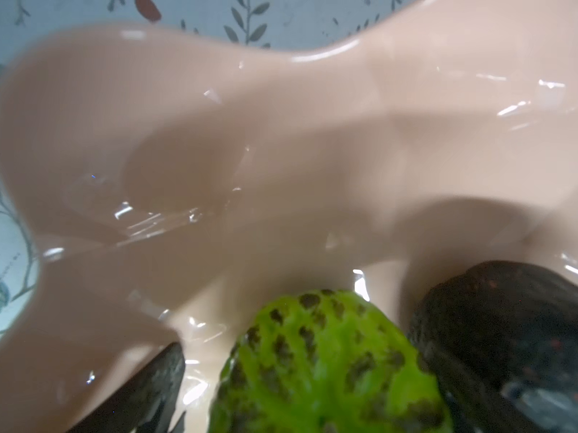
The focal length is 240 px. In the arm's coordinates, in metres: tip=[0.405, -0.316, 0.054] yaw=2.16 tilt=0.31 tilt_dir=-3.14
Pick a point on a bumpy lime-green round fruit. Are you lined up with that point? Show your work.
Bumpy lime-green round fruit: at (323, 368)
Spot straight below the gripper: (291, 306)
Error right in the image: about 0.001 m
Error up in the image: about 0.017 m (measured in the arm's xy plane; from this camera angle, the point appears below the landing spot)
Image right, in the arm's axes = (cos(yaw), sin(yaw)) = (cos(2.16), sin(2.16)) = (-0.556, 0.831)
Image up, in the arm's axes = (-sin(yaw), cos(yaw)) = (-0.831, -0.556)
Move = error right * image right + error up * image up = 0.001 * (-0.556, 0.831) + 0.017 * (-0.831, -0.556) = (-0.015, -0.009) m
Target = tip + move = (0.405, -0.316) + (-0.015, -0.009) = (0.390, -0.325) m
Length of the move = sqrt((-0.015)^2 + (-0.009)^2) = 0.017 m
Lined up (within 0.02 m)? 0.017 < 0.02, so yes
